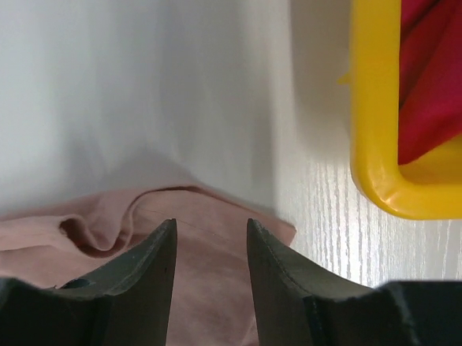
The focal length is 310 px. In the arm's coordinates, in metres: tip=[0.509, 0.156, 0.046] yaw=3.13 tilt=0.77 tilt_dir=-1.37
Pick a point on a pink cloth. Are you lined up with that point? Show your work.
Pink cloth: at (215, 305)
Spot straight below the gripper: (219, 210)
Gap right in the image ≈ -0.002 m
Gap up in the image ≈ -0.056 m
Image right, in the arm's axes = (cos(yaw), sin(yaw)) = (cos(3.13), sin(3.13)) = (-1.000, 0.012)
Image up, in the arm's axes = (-sin(yaw), cos(yaw)) = (-0.012, -1.000)
Move = gap right × image right + gap up × image up = -0.002 × (-1.000, 0.012) + (-0.056) × (-0.012, -1.000) = (0.003, 0.056) m
Goal = tip + move = (0.509, 0.156) + (0.003, 0.056) = (0.512, 0.212) m
Distance to move = √(0.003² + 0.056²) = 0.056 m
Lined up (within 0.02 m)? 0.056 ≥ 0.02, so no
